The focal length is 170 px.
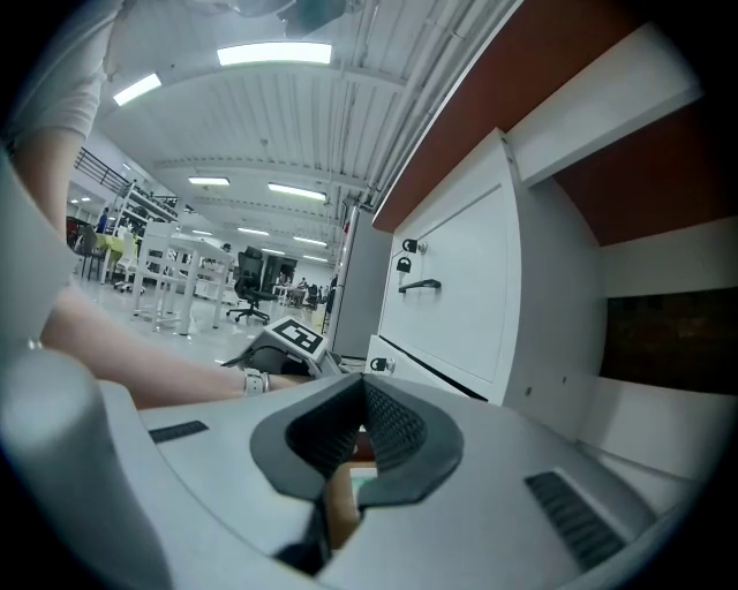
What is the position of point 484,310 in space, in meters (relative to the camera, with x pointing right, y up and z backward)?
(0.102, -0.018, -0.133)

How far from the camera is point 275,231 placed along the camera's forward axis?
418.0 cm

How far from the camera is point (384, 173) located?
229.9cm

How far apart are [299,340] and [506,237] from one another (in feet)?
0.73

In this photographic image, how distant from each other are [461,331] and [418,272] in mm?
135

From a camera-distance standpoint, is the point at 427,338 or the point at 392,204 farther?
the point at 392,204

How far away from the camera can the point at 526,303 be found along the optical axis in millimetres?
101

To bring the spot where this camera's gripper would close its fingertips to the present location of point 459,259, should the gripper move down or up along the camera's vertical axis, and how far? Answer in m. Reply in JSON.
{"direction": "up", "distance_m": 0.086}

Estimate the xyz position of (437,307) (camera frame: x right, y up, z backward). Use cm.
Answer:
(8.7, -2.1, -20.3)

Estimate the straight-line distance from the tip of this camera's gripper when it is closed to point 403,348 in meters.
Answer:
0.18

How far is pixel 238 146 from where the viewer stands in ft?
7.21

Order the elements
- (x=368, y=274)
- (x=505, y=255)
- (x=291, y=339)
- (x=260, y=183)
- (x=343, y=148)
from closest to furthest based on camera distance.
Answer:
(x=505, y=255), (x=291, y=339), (x=368, y=274), (x=343, y=148), (x=260, y=183)

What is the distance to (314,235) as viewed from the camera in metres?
4.30

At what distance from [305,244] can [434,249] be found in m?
4.61

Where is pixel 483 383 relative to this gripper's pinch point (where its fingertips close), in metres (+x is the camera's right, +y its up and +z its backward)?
(0.100, -0.022, -0.007)

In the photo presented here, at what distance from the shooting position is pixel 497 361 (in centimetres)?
10.9

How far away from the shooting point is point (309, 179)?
9.511 feet

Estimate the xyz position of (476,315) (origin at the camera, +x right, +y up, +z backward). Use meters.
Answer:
(0.099, -0.023, -0.141)

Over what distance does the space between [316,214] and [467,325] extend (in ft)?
15.29

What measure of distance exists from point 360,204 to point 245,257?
235.5 centimetres

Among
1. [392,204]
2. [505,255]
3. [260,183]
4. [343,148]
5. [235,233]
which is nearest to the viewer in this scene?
[505,255]

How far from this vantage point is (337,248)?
14.559ft

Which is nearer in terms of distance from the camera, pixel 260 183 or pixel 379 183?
pixel 379 183

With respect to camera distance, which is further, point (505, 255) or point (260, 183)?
point (260, 183)

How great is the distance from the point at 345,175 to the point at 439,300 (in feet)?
11.64

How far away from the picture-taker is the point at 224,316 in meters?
2.15

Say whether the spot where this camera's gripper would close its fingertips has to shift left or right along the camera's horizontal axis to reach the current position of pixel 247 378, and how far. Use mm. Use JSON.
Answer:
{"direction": "left", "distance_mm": 107}
